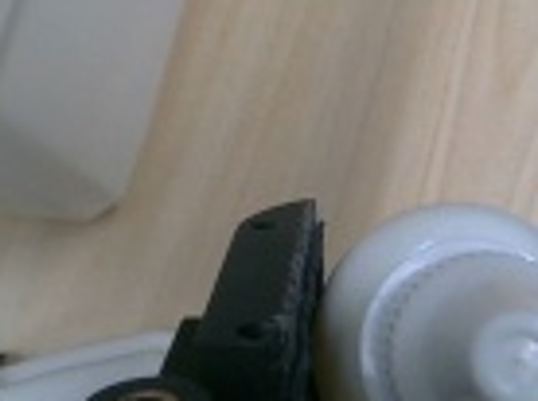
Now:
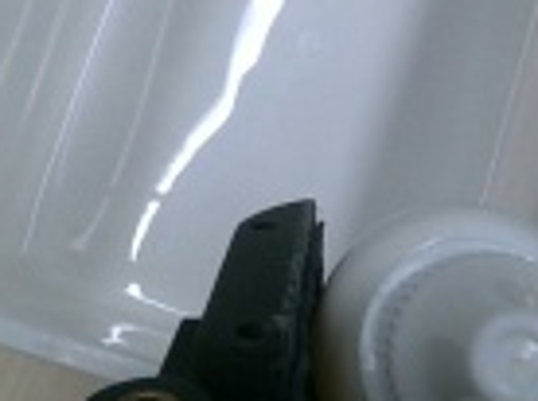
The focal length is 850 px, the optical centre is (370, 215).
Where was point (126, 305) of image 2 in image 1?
out of view
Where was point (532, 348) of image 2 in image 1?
moved
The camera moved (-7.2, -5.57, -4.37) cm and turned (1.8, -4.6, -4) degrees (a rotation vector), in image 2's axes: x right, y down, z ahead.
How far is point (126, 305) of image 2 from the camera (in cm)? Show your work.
Match in image 1: out of view, so can't triangulate
Depth ≈ 28.8 cm
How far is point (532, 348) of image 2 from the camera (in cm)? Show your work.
Match in image 1: it moved, so can't triangulate
Depth ≈ 7.9 cm
